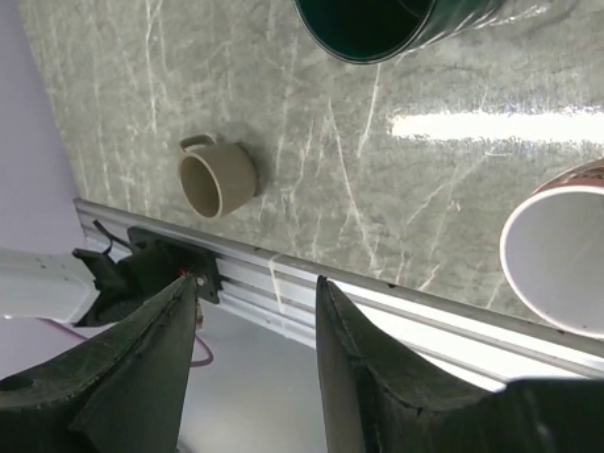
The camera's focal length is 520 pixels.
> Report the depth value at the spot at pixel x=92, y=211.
The range from the camera to the spot at pixel x=92, y=211 is 815 millimetres.
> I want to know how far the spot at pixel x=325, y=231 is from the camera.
The distance between the lens and the spot at pixel x=325, y=231 is 450 millimetres.
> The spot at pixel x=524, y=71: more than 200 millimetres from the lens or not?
yes
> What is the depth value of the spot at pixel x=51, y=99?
The z-distance from the camera to the spot at pixel x=51, y=99 is 768 millimetres.
